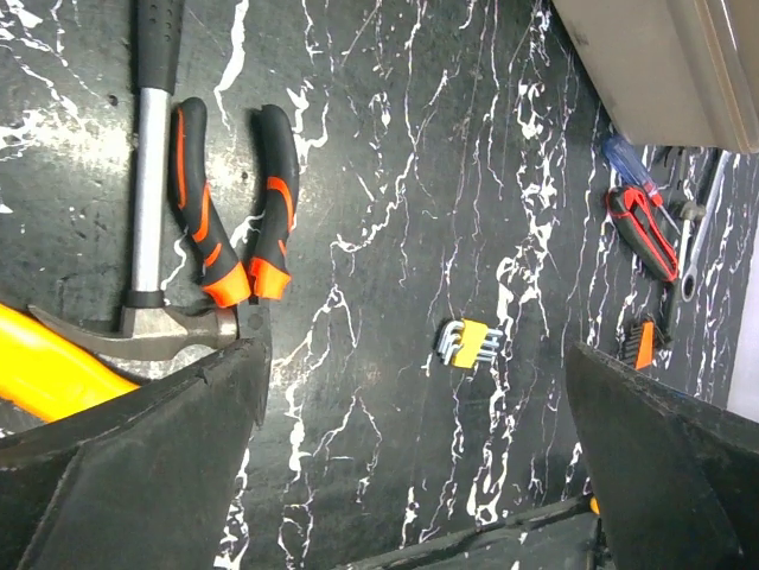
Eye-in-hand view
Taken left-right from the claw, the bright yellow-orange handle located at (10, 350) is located 152 mm to the left.
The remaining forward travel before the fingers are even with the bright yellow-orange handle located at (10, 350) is 22 mm.
